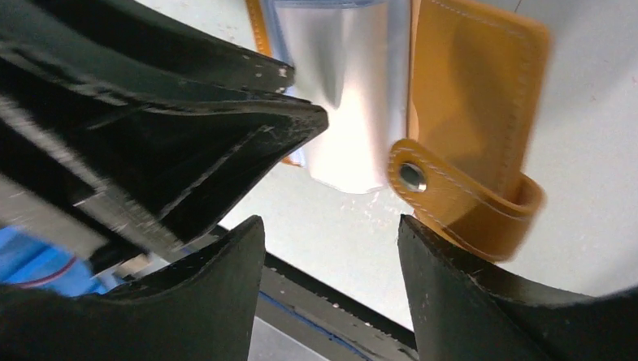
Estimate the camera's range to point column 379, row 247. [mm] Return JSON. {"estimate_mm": 238}
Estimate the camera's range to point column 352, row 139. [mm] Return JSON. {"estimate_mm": 180}
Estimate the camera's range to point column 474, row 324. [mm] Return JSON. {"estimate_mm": 68}
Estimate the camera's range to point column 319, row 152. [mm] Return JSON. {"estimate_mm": 194}
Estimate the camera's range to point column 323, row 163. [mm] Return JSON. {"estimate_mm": 199}
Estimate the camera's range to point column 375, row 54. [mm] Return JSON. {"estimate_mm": 151}
